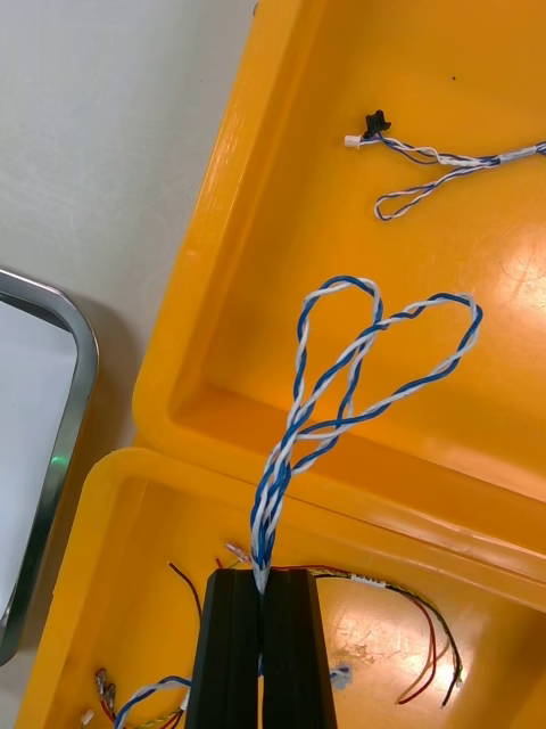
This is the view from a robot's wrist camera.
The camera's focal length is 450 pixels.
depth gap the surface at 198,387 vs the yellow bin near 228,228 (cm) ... 7.0
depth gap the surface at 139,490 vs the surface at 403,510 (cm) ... 6.5
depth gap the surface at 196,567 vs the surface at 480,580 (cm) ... 7.5
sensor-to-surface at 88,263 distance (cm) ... 26.0
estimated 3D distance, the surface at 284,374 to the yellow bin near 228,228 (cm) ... 10.5
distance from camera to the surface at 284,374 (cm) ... 27.0
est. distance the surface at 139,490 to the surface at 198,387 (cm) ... 7.9
